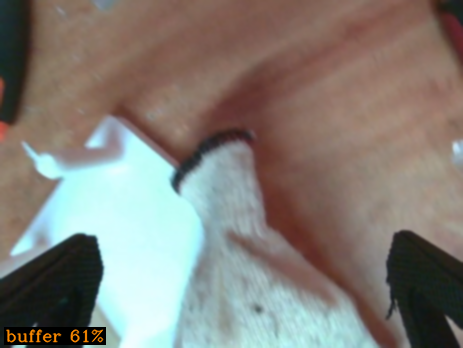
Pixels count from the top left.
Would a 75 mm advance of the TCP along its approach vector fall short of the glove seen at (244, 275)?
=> No
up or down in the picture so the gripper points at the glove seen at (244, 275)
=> Down
